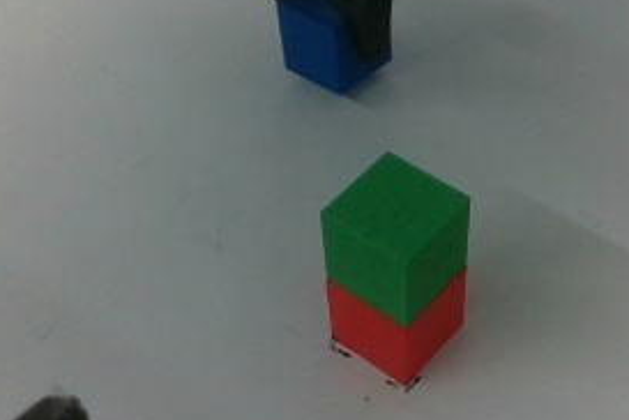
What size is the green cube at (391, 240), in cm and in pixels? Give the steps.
Real size: about 6.7 cm
Endpoints: (356, 296), (432, 178)
Apparent size = sqrt((432 - 356)^2 + (296 - 178)^2) = 140 px
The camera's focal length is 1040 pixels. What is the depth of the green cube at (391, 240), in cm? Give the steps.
Distance = focal length * real size / apparent size = 1040 * 6.7 / 140 = 49.8 cm
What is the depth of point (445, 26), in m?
0.71
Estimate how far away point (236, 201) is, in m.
0.61
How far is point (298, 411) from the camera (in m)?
0.51
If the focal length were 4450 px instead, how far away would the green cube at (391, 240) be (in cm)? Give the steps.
Distance = focal length * real size / apparent size = 4450 * 6.7 / 140 = 213.0 cm
